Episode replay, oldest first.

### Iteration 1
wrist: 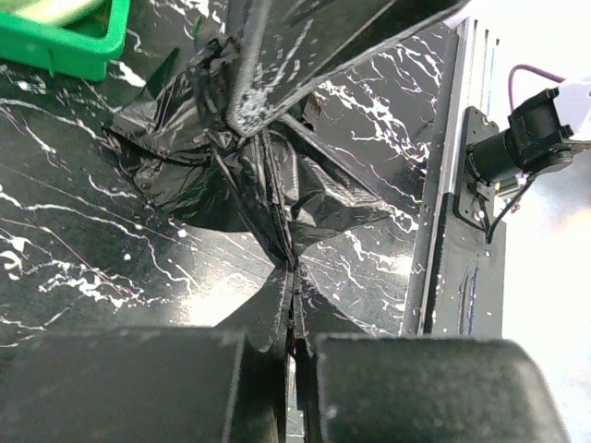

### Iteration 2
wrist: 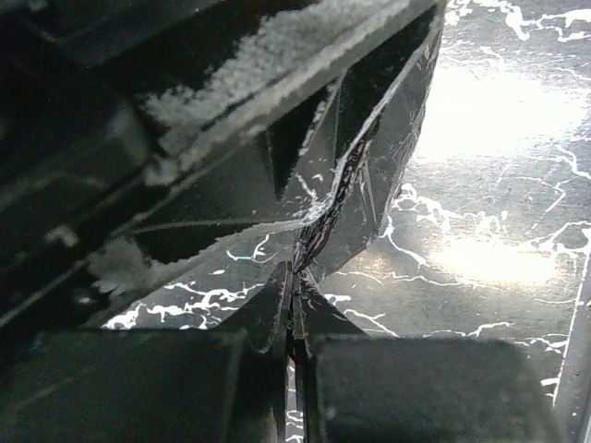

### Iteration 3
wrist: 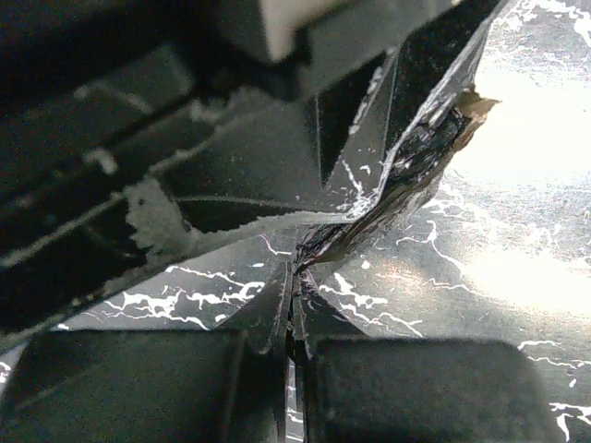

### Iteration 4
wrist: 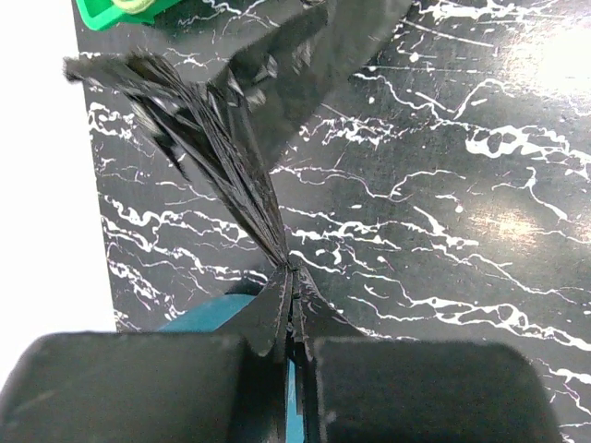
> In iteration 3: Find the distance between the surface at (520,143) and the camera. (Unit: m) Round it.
about 0.26m
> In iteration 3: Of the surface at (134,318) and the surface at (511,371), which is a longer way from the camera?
the surface at (134,318)
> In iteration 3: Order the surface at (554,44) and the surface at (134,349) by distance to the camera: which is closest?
the surface at (134,349)
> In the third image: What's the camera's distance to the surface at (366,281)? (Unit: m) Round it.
about 0.30m
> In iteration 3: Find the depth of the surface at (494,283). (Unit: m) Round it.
about 0.28m
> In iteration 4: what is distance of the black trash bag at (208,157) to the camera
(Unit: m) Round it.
about 0.15m
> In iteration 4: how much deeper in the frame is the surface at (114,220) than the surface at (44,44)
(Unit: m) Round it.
about 0.11m
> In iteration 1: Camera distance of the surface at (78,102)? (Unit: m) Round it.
about 0.31m
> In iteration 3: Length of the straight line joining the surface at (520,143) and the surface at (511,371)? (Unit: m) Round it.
about 0.27m
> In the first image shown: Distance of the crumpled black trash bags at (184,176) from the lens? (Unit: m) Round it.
about 0.33m
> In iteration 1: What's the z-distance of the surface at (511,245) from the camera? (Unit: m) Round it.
about 0.53m
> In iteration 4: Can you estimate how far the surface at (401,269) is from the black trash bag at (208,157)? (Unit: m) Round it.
about 0.27m
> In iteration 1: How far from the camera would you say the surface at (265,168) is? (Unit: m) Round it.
about 0.13m
